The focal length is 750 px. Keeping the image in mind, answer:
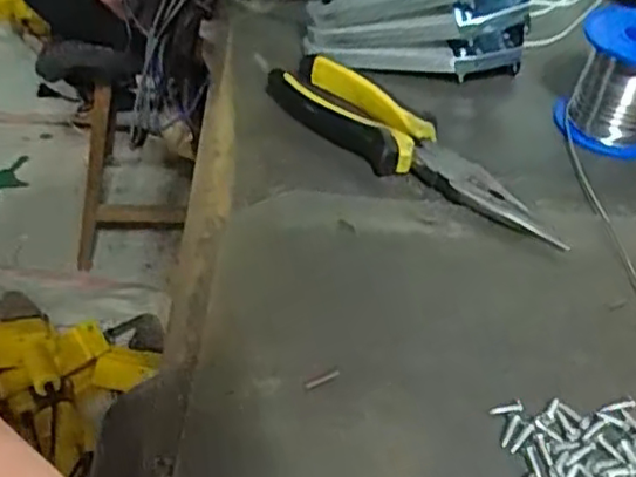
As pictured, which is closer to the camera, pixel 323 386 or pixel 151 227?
pixel 323 386

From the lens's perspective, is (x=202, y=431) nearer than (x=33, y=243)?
Yes

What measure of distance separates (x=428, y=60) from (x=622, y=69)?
0.379 ft

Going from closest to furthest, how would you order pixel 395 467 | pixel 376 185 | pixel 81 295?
pixel 395 467 → pixel 376 185 → pixel 81 295

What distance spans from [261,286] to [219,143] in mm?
108

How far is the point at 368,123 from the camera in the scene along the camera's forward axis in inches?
16.40

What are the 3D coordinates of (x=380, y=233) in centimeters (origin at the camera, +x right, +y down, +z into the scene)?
(3.1, -0.2, 37.5)

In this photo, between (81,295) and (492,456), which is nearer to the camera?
(492,456)

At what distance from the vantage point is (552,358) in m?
0.331

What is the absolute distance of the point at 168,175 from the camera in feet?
4.639

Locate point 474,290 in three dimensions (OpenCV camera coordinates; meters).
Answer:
(0.074, 0.024, 0.355)

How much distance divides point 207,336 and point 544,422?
5.64 inches

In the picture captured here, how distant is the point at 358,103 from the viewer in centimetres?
43.0

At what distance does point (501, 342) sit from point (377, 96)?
158 millimetres

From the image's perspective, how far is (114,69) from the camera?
0.980 metres

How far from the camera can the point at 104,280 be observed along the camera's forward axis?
129.5 centimetres

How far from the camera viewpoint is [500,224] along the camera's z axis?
383mm

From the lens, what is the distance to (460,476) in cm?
28.9

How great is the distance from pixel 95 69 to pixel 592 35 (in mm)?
732

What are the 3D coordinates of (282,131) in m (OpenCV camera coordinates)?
(-0.020, -0.061, 0.429)

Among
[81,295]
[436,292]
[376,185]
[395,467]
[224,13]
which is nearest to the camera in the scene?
[395,467]

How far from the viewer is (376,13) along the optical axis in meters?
0.462

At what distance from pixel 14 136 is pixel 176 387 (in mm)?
1265
